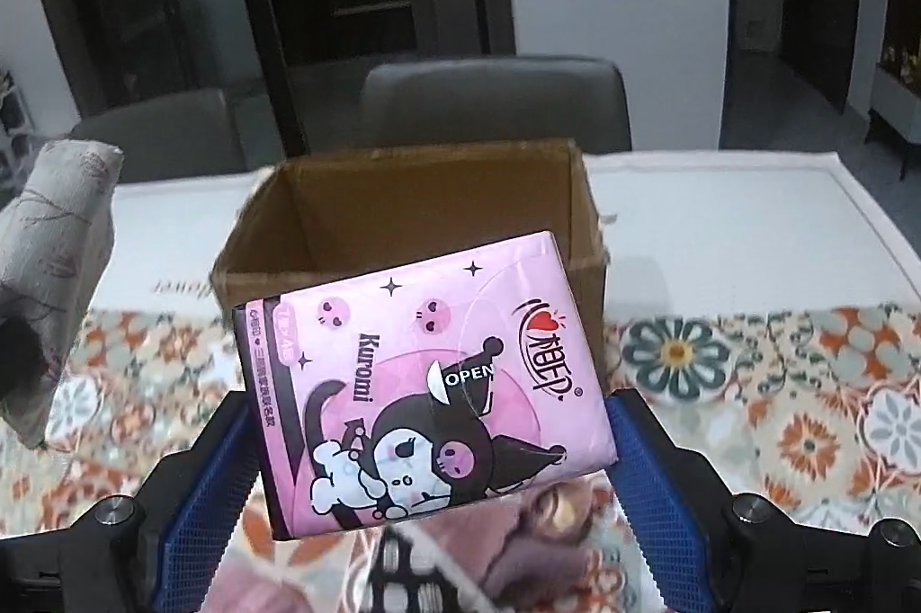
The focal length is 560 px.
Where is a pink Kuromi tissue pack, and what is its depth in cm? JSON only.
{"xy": [424, 385], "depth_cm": 10.4}
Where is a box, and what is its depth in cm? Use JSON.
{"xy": [406, 223], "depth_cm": 44.4}
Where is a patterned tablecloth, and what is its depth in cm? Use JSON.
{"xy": [828, 403], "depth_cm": 33.1}
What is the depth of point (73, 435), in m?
0.408
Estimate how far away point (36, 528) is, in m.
0.327
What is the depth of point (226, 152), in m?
0.800
